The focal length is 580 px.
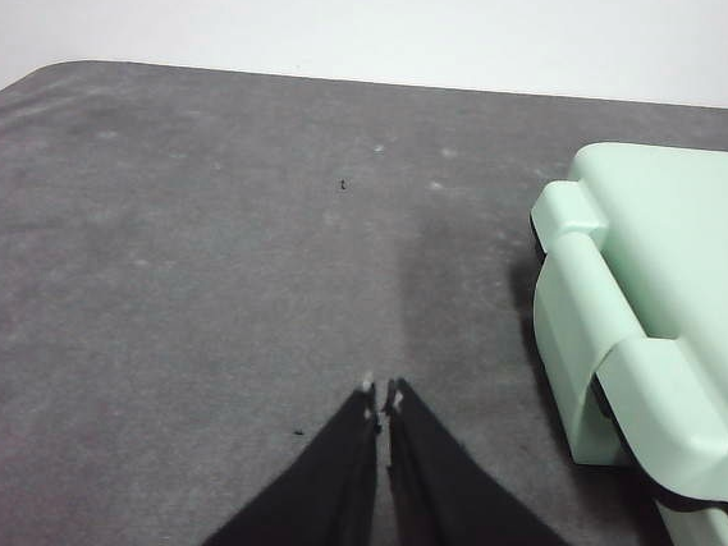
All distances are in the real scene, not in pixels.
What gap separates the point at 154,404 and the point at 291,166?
261mm

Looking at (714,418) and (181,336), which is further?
(181,336)

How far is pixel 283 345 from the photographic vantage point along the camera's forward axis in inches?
11.89

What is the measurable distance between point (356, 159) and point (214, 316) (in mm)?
233

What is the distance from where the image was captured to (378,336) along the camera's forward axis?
1.022 feet

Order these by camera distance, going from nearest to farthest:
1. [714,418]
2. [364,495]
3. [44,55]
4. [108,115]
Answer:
[364,495]
[714,418]
[108,115]
[44,55]

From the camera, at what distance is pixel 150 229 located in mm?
387

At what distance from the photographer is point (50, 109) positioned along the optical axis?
1.819 ft

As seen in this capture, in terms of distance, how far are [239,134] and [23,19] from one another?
13.43 inches

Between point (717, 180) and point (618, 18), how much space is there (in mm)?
436

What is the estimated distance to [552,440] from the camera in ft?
0.854

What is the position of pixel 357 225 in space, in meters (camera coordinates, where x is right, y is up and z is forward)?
(-0.004, 0.033, 0.407)

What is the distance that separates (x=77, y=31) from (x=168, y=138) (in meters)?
0.270

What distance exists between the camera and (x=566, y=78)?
2.238 ft

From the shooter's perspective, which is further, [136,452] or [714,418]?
[136,452]

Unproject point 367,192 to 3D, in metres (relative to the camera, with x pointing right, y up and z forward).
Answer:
(0.003, 0.063, 0.449)

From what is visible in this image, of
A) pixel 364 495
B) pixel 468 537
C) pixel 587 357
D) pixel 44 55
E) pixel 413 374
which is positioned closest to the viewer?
pixel 468 537

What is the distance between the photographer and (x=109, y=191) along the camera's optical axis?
42.9 cm

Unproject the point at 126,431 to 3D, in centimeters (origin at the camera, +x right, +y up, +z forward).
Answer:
(-10.1, -6.8, 25.4)

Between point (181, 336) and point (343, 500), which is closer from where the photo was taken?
point (343, 500)

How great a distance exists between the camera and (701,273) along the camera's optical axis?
221 mm

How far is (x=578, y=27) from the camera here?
2.129 feet

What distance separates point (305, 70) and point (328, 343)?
473 millimetres
